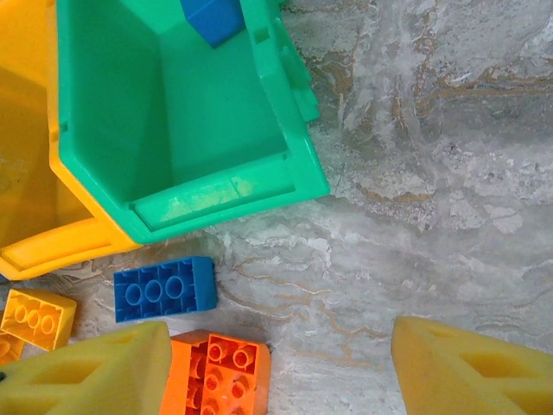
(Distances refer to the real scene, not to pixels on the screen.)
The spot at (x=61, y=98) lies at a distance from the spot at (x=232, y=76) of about 10.4 centimeters.
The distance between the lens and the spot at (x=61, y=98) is 17.4 centimeters.
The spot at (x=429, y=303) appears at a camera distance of 16.6 centimeters.
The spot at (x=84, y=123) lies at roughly 17.4 centimeters from the camera.
